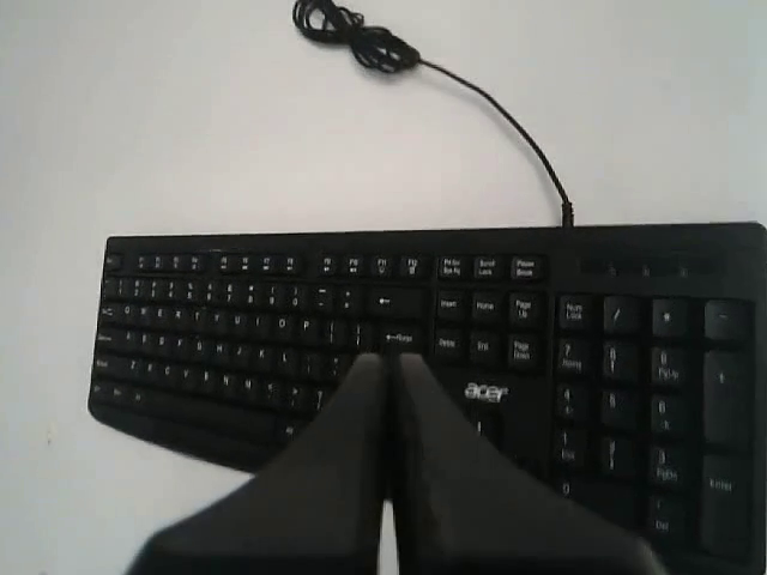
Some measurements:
1. Going 20 cm along the direction the fingers point: short of the keyboard at 601,350 still? Format: JSON
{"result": false}
2. How far must the arm move sideways so the gripper is aligned with the keyboard at 601,350 (cm)? Format: JSON Use signs: + is right.
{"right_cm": 9.5}
